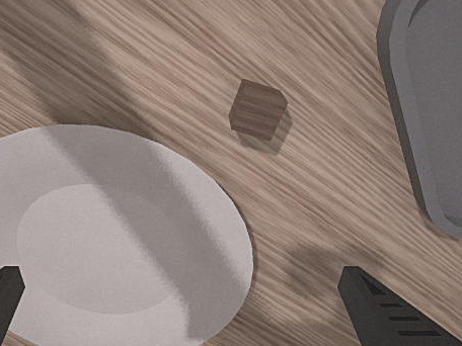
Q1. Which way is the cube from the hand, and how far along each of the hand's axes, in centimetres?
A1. right 4.4, up 1.7, forward 11.3

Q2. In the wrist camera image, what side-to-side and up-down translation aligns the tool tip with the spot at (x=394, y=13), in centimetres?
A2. right 11.1, up 6.6

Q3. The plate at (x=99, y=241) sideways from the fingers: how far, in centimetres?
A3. left 6.6

